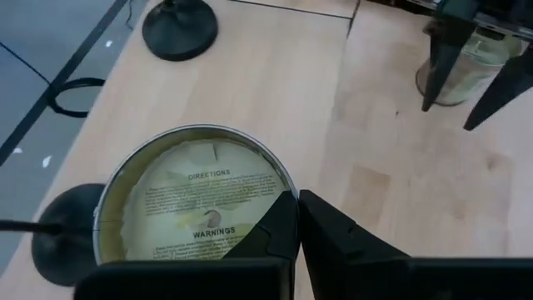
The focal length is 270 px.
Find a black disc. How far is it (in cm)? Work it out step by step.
Position in the image: (180, 26)
Edge pixels: (142, 30), (217, 30)
Apparent size = 217 - 142 = 75 px
True size ≈ 6.7 cm
Distance = focal length * true size / apparent size = 270 * 6.7 / 75 = 24.1 cm
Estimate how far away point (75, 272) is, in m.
0.170
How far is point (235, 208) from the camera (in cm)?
12.2
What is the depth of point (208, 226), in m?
0.121
